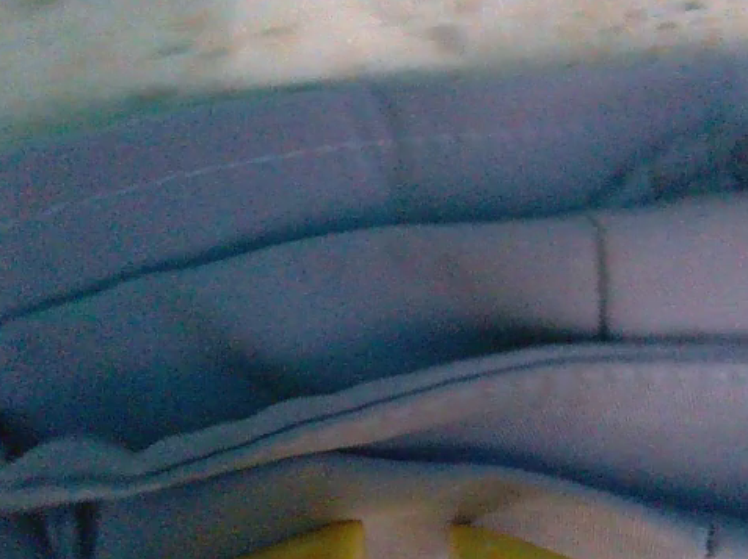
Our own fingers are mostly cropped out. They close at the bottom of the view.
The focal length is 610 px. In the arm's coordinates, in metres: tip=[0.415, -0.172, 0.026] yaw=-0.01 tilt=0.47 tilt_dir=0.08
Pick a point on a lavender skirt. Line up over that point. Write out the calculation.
Lavender skirt: at (413, 318)
Where the gripper would land: (405, 556)
Gap right in the image: about 0.004 m
Gap up in the image: about 0.037 m
Image right, in the arm's axes = (cos(yaw), sin(yaw)) = (cos(-0.01), sin(-0.01)) = (1.000, -0.010)
Image up, in the arm's axes = (-sin(yaw), cos(yaw)) = (0.010, 1.000)
Move = gap right * image right + gap up * image up = 0.004 * (1.000, -0.010) + 0.037 * (0.010, 1.000) = (0.004, 0.037) m
New position = tip + move = (0.415, -0.172) + (0.004, 0.037) = (0.419, -0.135) m
Distance to move = sqrt(0.004^2 + 0.037^2) = 0.037 m
Lined up already (within 0.02 m)? 0.037 >= 0.02, so no
